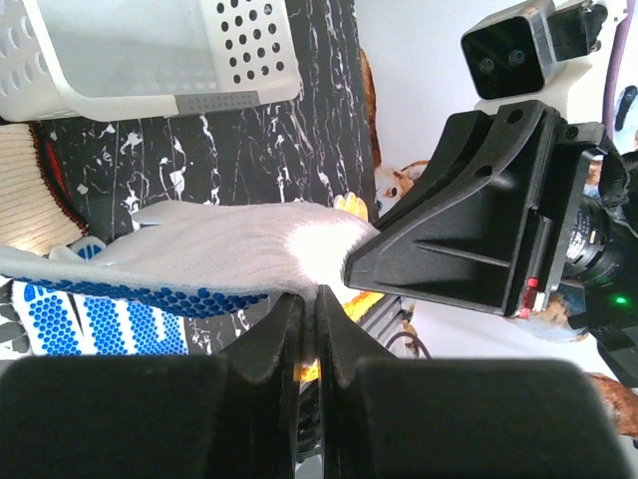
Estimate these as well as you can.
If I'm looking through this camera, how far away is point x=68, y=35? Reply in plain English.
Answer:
Point x=68, y=35 sits about 24.9 cm away.
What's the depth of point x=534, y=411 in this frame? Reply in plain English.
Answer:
3.1 cm.
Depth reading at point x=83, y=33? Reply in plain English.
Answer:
About 25.7 cm.
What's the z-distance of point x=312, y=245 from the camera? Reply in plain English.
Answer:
I'd estimate 14.9 cm.
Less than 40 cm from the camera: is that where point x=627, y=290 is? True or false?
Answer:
True
